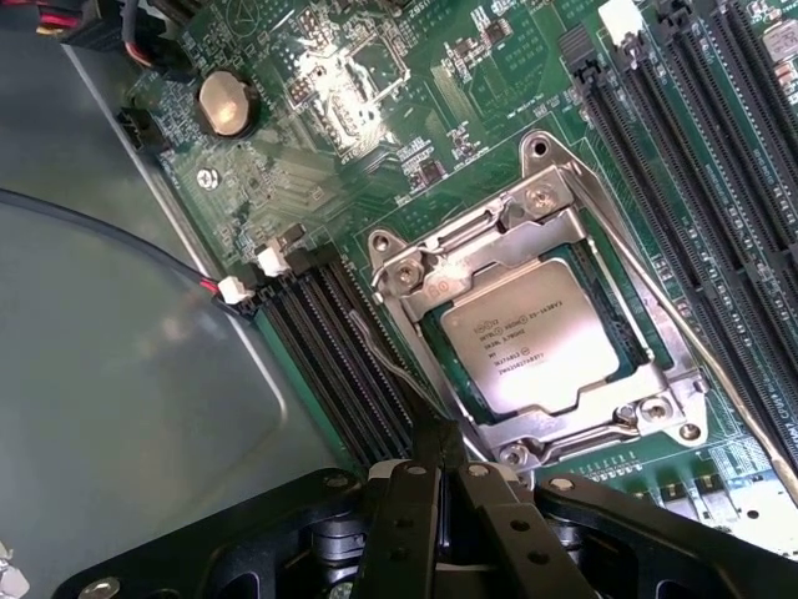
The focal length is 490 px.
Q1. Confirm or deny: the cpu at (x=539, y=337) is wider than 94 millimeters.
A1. No.

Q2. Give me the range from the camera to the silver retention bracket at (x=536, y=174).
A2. 136 millimeters.

